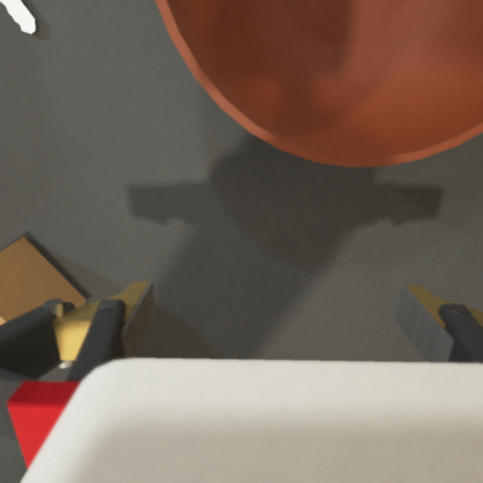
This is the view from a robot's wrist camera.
Is the cube to your left, gripper-wise?
A: Yes B: No
Answer: A
remaining TCP advance to the cube?
A: 16.6 cm B: 8.0 cm C: 5.5 cm D: 11.5 cm
Answer: C
Should the end effector go left or right so it's aligned with the spot at pixel (x=103, y=70)?
A: left B: right
Answer: A
Where does the spot at pixel (x=325, y=88) sit laterally compared with the fingertips?
A: 2.4 cm right B: 2.4 cm left
Answer: A
Figure out the three-component gripper-frame offset to the spot at pixel (x=466, y=139).
A: 6.4 cm right / 4.9 cm down / 2.4 cm forward B: 6.4 cm left / 4.9 cm down / 2.4 cm forward C: 6.4 cm right / 4.9 cm up / 2.4 cm forward D: 6.4 cm left / 4.9 cm up / 2.4 cm forward
Answer: C
How much up-down offset separates the spot at pixel (x=103, y=70) from the TCP's approach line in the tool frame?
A: 7.5 cm up B: 7.5 cm down
Answer: A
